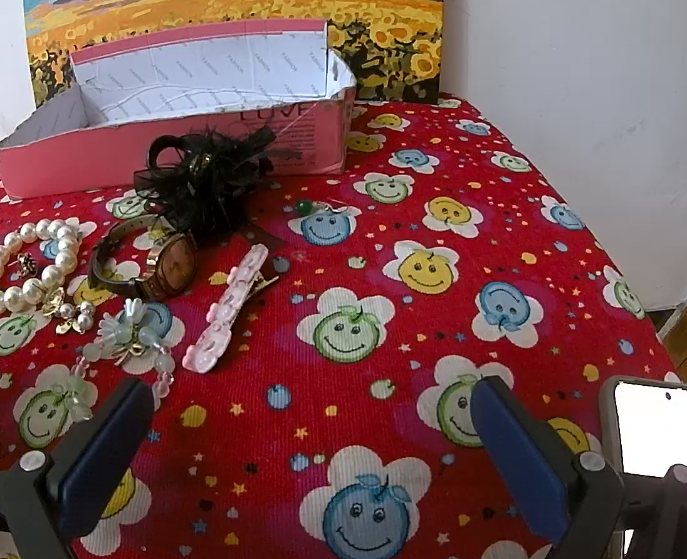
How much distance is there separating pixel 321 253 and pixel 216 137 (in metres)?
0.091

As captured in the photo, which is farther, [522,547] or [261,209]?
[261,209]

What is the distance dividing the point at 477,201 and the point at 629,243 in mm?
577

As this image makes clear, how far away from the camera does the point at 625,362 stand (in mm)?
141

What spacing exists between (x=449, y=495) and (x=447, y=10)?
464 millimetres

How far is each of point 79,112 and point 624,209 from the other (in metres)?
0.810

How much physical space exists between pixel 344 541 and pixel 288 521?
1.8 cm

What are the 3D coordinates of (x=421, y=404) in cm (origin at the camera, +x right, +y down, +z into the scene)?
(2.8, 4.4, 12.9)

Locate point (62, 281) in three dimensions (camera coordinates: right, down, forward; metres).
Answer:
(-0.145, 0.002, 0.161)

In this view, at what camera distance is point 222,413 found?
0.122 meters

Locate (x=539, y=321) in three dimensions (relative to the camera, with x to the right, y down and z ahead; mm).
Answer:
(91, 20, 161)

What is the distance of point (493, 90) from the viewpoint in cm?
42.0

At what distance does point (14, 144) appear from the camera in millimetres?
220

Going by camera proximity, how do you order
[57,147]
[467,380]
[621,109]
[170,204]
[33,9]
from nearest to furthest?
[467,380] < [170,204] < [57,147] < [33,9] < [621,109]

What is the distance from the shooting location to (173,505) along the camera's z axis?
0.312 feet

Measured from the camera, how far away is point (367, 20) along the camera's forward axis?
32.8 cm

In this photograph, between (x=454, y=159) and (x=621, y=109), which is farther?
(x=621, y=109)

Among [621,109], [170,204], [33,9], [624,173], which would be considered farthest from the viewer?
[624,173]

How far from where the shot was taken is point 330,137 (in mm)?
231

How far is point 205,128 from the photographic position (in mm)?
209

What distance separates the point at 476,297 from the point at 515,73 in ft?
1.278

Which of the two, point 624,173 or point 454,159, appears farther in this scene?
point 624,173

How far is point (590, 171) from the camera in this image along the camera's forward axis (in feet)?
1.608
